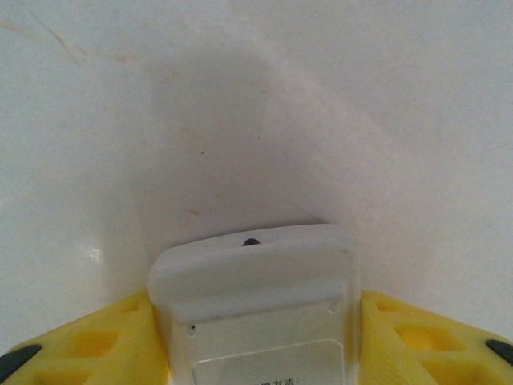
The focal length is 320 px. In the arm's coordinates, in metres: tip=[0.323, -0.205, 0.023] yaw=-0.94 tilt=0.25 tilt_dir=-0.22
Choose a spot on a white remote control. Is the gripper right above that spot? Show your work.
White remote control: pixel (252, 273)
Where the gripper would land: (262, 309)
Error right in the image ≈ -0.004 m
Error up in the image ≈ 0.019 m
Image right, in the arm's axes = (cos(yaw), sin(yaw)) = (cos(-0.94), sin(-0.94)) = (0.590, -0.808)
Image up, in the arm's axes = (-sin(yaw), cos(yaw)) = (0.808, 0.590)
Move = error right × image right + error up × image up = -0.004 × (0.590, -0.808) + 0.019 × (0.808, 0.590) = (0.013, 0.014) m
Target = tip + move = (0.323, -0.205) + (0.013, 0.014) = (0.336, -0.191) m
Distance to move = √(0.013² + 0.014²) = 0.019 m
Lined up (within 0.02 m)? 0.019 < 0.02, so yes
